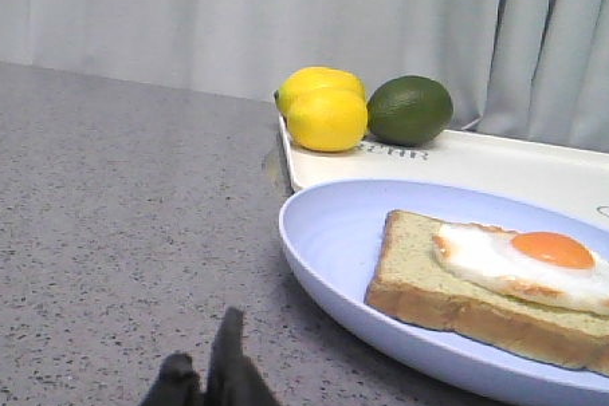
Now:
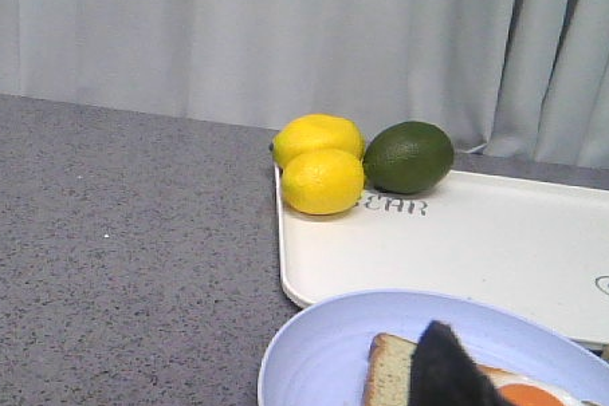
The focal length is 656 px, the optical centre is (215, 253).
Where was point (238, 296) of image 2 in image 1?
[249, 196]
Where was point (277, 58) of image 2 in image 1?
[278, 31]
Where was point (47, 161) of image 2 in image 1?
[56, 105]
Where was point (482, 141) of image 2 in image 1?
[476, 116]
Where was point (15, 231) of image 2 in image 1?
[26, 143]
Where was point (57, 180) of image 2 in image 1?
[65, 116]
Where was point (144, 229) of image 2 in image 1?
[153, 151]
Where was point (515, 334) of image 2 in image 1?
[527, 219]
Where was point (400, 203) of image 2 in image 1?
[402, 151]
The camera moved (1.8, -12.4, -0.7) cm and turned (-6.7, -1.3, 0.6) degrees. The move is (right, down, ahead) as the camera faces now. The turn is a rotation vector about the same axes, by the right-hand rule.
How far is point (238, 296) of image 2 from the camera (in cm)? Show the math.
In image 1: (249, 196)
Lens distortion: small
Without the rotation = (249, 196) rotated by (6.7, 1.3, -0.6) degrees = (264, 117)
Disparity in y = 117 - 296 = -179 px
Pixels from centre = 117 - 253 = -136 px
Depth = (focal length * move down - pixels from centre * move ahead) / disparity = (656 * (-12.4) - (-136) * (-0.7)) / (-179) = (-8134.4 - 95.2) / (-179) = -8229.6 / (-179) = 46.0 cm
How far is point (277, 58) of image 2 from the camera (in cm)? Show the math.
In image 1: (278, 31)
Lens distortion: small
Without the rotation = (278, 31) rotated by (6.7, 1.3, -0.6) degrees = (294, -60)
Disparity in y = -60 - 58 = -118 px
Pixels from centre = -60 - 253 = -313 px
Depth = (focal length * move down - pixels from centre * move ahead) / disparity = (656 * (-12.4) - (-313) * (-0.7)) / (-118) = (-8134.4 - 219.1) / (-118) = -8353.5 / (-118) = 70.8 cm
